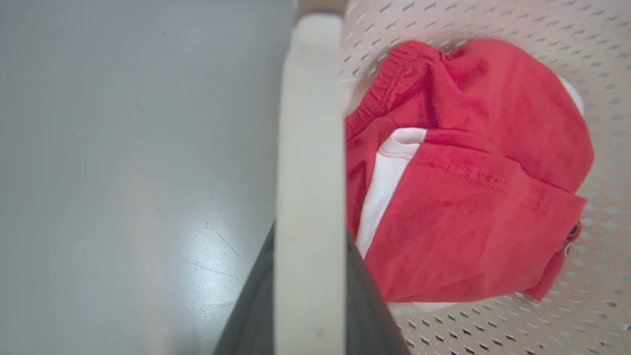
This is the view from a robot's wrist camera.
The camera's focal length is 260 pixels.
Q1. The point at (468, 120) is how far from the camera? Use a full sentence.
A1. The range from the camera to the point at (468, 120) is 148 mm.

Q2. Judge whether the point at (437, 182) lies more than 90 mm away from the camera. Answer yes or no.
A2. Yes

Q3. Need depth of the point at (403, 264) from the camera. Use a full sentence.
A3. The distance from the camera to the point at (403, 264) comes out to 152 mm.

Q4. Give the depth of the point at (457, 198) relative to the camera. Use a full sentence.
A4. The camera is separated from the point at (457, 198) by 148 mm.

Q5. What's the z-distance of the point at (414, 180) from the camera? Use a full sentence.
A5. Along the camera's viewing axis, the point at (414, 180) is 146 mm out.

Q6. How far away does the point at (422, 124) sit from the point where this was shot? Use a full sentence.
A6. The distance from the camera to the point at (422, 124) comes out to 155 mm.

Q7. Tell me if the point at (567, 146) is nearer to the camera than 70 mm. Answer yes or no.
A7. No

